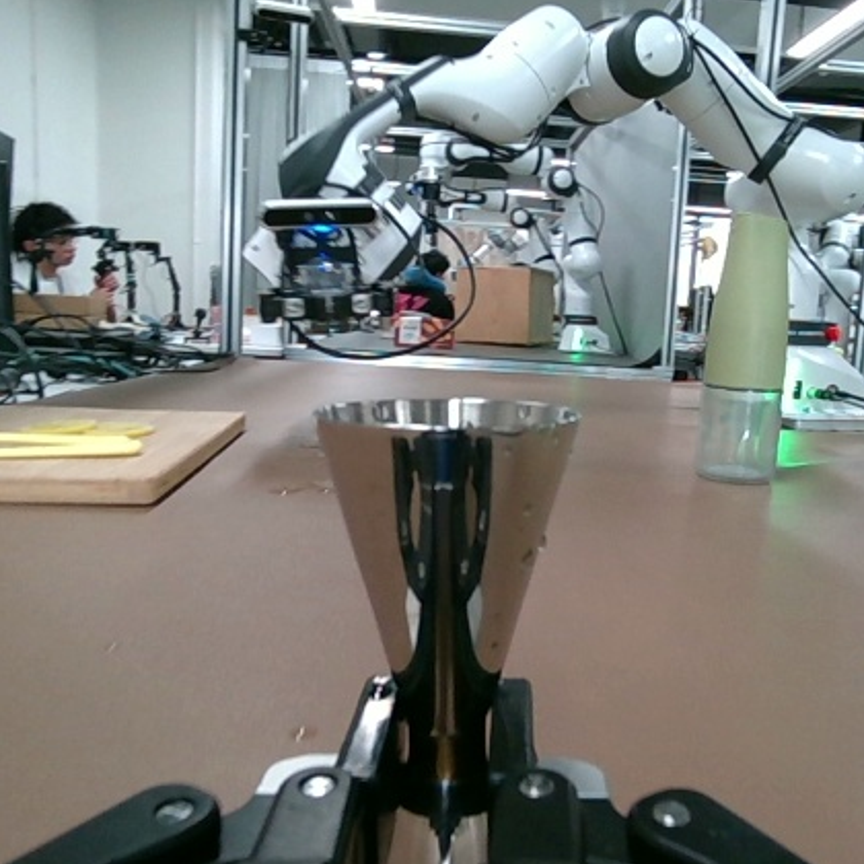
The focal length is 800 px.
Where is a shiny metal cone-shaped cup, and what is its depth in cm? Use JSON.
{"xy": [445, 482], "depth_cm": 12.3}
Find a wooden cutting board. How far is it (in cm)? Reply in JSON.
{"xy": [186, 441], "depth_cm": 64.2}
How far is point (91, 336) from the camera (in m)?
1.458
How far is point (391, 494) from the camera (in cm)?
12.6
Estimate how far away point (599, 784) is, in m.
0.154
